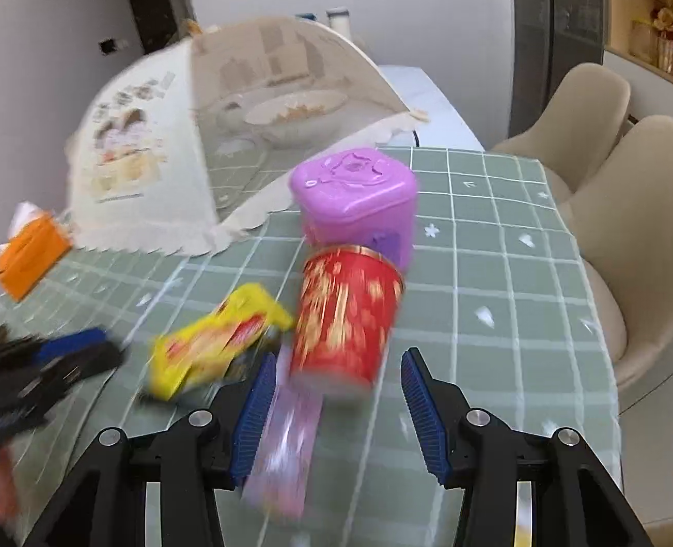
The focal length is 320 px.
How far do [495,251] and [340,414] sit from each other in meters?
0.203

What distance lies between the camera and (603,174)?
1.805 ft

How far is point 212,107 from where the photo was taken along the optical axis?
56.4cm

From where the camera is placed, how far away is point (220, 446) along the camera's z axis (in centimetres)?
6.7

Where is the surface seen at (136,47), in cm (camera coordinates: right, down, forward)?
(-197.0, -223.5, 208.3)

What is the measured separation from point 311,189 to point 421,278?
0.121 m

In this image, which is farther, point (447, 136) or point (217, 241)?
point (447, 136)

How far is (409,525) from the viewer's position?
14.1 cm

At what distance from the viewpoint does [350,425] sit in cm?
19.2

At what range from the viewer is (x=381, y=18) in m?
1.311

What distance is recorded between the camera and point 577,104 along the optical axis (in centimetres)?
70.7

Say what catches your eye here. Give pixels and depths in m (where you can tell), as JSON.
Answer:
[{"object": "yellow wrapper", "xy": [219, 339], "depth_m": 0.236}, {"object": "orange tissue box", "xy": [30, 251]}, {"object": "red cup", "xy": [348, 313], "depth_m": 0.183}, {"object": "purple wrapper", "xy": [286, 442], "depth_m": 0.178}]

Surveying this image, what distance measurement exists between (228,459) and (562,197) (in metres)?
1.056

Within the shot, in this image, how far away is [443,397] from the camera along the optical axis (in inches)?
3.35

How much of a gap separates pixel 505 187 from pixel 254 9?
1802mm

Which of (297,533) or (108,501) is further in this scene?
(297,533)

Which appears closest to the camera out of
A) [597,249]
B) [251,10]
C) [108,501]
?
[108,501]

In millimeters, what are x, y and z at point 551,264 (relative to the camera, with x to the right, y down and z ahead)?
(205, -9, 254)
